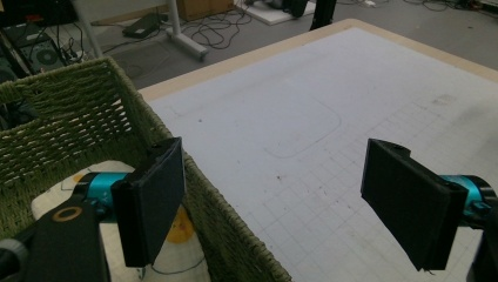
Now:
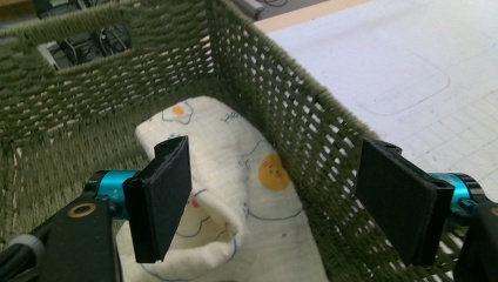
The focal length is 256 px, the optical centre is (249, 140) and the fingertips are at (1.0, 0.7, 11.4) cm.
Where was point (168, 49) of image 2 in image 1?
[78, 116]
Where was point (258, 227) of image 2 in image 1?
out of view
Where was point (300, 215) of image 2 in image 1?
[200, 265]
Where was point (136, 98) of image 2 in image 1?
[49, 163]
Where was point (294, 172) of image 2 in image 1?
[197, 222]
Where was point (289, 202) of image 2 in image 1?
[191, 253]
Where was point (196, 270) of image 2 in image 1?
out of view
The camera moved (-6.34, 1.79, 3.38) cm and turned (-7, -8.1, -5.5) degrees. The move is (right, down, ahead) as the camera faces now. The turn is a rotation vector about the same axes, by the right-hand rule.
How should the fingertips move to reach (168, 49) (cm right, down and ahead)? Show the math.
Same point in image 1: (78, 116)
Lens distortion: small
Corrected for the turn = (78, 116) rotated by (7, 8.1, 5.5) degrees = (127, 73)
Parallax in x = 127 - 168 = -41 px
Pixels from centre = 127 - 249 = -122 px
Depth = (focal length · move right - pixels from centre · move ahead) / parallax = (256 · (-6.34) - (-122) · 3.38) / (-41) = (-1623.04 - (-412.36)) / (-41) = -1210.68 / (-41) = 29.5 cm
Right of the camera = (x - centre x) · depth / focal length = (168 - 249) · 29.5 / 256 = -9.3 cm
Down from the camera = (y - centre y) · depth / focal length = (49 - 140) · 29.5 / 256 = -10.5 cm
Offset = (right, down, depth) - fingertips = (-9.3, -10.5, 29.5) - (1.0, 0.7, 11.4) = (-10.3, -11.2, 18.1) cm
If I closed now, would that point be between the fingertips? no
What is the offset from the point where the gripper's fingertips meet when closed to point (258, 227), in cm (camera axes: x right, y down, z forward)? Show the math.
Same point in image 1: out of view, so can't triangulate
Estimated depth ≈ 21.2 cm
Right of the camera = (x - centre x) · depth / focal length = (258 - 249) · 21.2 / 256 = 0.7 cm
Down from the camera = (y - centre y) · depth / focal length = (227 - 140) · 21.2 / 256 = 7.2 cm
Offset = (right, down, depth) - fingertips = (0.7, 7.2, 21.2) - (1.0, 0.7, 11.4) = (-0.3, 6.5, 9.8) cm
If I closed now, would that point be between the fingertips? no
